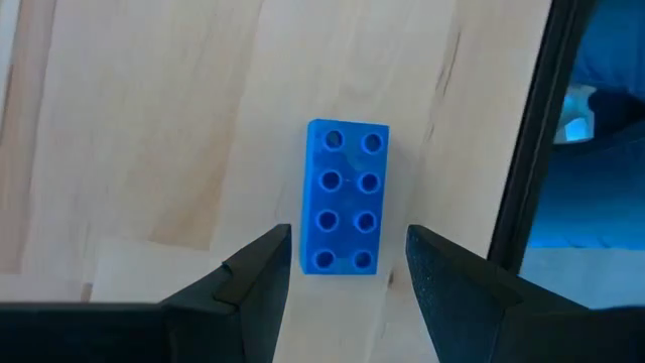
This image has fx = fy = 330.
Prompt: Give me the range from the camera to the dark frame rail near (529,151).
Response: 17.2 centimeters

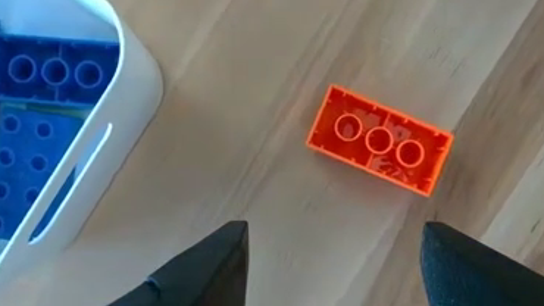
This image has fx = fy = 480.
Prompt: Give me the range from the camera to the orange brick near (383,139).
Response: 22.9 centimeters

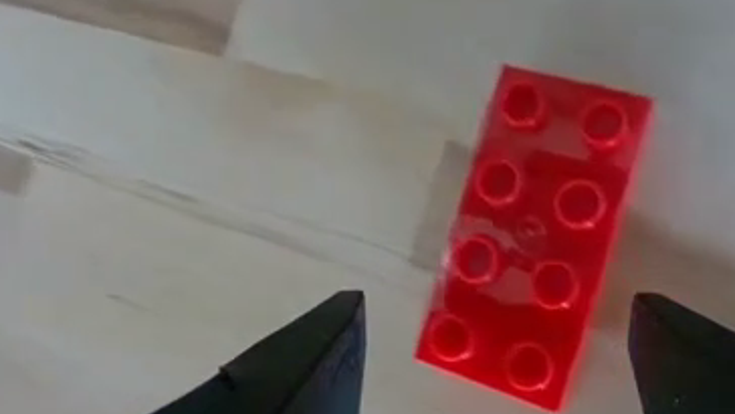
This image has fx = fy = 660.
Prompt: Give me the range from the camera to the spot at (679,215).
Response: 13.2 centimeters

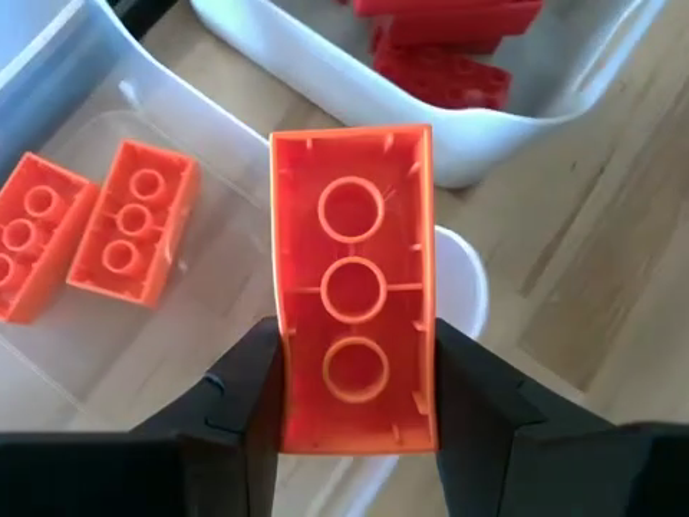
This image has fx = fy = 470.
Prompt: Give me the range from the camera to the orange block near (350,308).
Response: 9.7 centimeters

